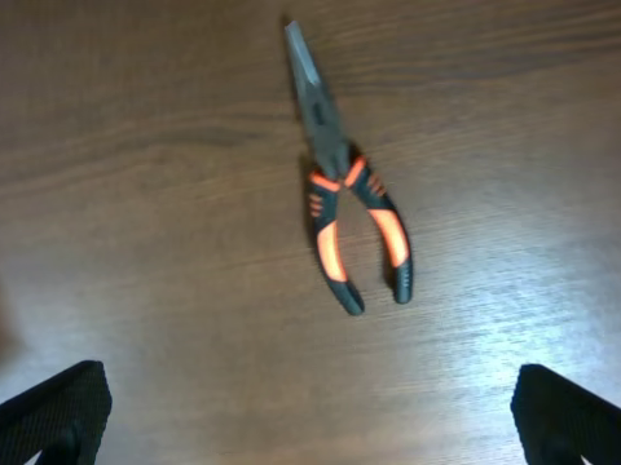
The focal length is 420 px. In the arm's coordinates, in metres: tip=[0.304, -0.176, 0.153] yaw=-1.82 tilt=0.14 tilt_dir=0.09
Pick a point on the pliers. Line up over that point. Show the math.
Pliers: pixel (342, 162)
Where the gripper would land: (324, 216)
Offset right in the image ≈ 0.009 m
Offset up in the image ≈ 0.030 m
Image right, in the arm's axes = (cos(yaw), sin(yaw)) = (cos(-1.82), sin(-1.82)) = (-0.247, -0.969)
Image up, in the arm's axes = (-sin(yaw), cos(yaw)) = (0.969, -0.247)
Move = offset right × image right + offset up × image up = 0.009 × (-0.247, -0.969) + 0.030 × (0.969, -0.247) = (0.027, -0.016) m
Target = tip + move = (0.304, -0.176) + (0.027, -0.016) = (0.331, -0.192) m
Distance to move = √(0.027² + (-0.016)²) = 0.031 m
Lined up to begin with (within 0.02 m)? 0.031 ≥ 0.02, so no
